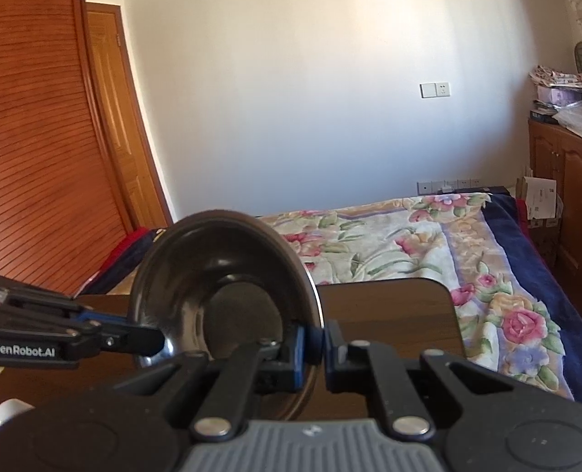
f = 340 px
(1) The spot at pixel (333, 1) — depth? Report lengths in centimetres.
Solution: Depth: 159.2 centimetres.
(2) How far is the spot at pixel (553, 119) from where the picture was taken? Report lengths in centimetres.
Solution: 127.6 centimetres.
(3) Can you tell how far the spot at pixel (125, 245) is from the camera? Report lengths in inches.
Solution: Estimated at 50.4 inches.
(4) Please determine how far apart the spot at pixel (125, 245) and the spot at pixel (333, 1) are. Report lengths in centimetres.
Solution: roughly 170.1 centimetres
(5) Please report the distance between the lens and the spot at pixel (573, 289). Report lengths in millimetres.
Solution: The camera is 1200 millimetres from the spot at pixel (573, 289).
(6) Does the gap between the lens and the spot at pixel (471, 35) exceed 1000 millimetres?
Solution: yes
